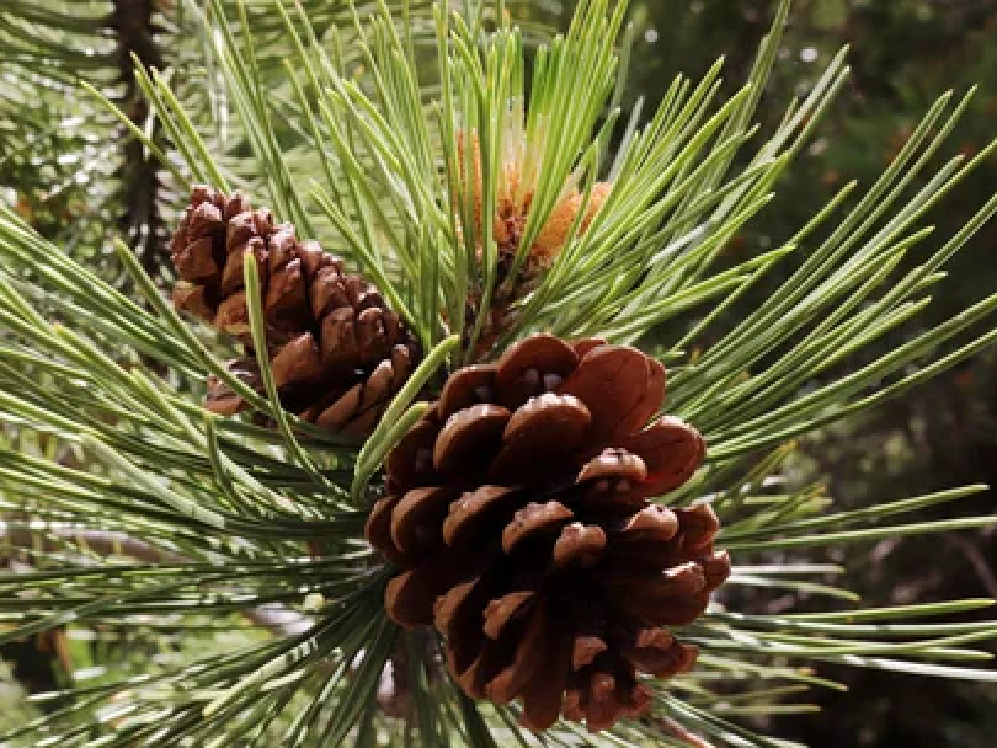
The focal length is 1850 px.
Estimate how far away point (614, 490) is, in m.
0.335
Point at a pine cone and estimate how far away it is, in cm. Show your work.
Position in the image: (552, 532)
Endpoints: (528, 340), (577, 719)
Apparent size = √((577 − 528)² + (719 − 340)²) = 382 px
Actual size ≈ 7.0 cm
Distance = focal length × actual size / apparent size = 1850 × 7.0 / 382 = 33.9 cm
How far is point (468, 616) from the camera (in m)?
0.338
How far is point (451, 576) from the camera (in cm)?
34.4
